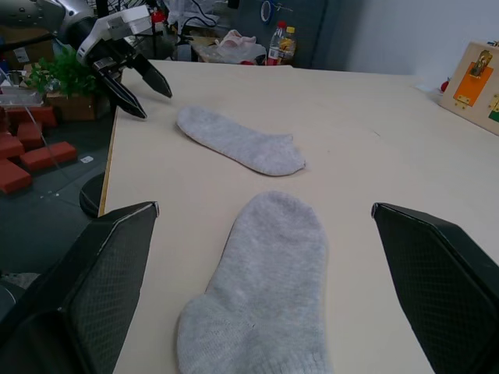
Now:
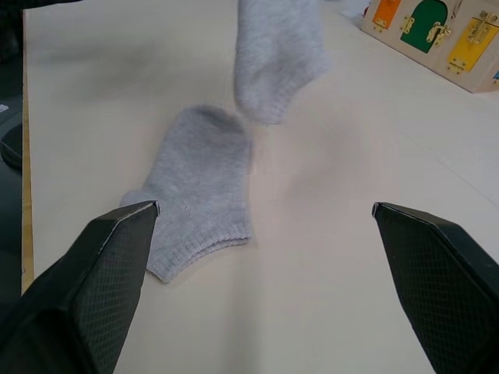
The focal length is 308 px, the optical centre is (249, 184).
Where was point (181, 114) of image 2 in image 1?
[252, 201]
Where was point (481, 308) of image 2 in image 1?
on the gripper
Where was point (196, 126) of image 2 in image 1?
[267, 216]
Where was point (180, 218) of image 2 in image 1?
[246, 338]
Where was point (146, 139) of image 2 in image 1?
[215, 227]
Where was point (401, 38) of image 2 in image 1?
[490, 116]
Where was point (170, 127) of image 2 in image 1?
[240, 215]
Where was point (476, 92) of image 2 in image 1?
out of view
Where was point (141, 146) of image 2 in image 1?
[209, 236]
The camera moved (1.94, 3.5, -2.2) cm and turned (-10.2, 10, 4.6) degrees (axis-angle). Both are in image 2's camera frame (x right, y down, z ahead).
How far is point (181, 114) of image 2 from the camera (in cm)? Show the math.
In image 1: (252, 201)
Lens distortion: small
Corrected for the turn = (252, 201) rotated by (10.2, -10, -4.6) degrees = (197, 148)
Shift in y = 148 - 114 = 34 px
Pixels from centre = 148 - 184 = -36 px
Depth = (focal length * move down - pixels from centre * move ahead) / shift = (308 * 3.5 - (-36) * (-2.2)) / 34 = (1078 - 79.2) / 34 = 998.8 / 34 = 29.4 cm
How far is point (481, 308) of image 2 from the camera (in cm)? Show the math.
In image 1: it moves with the camera, so can't triangulate
Depth ≈ 5.7 cm
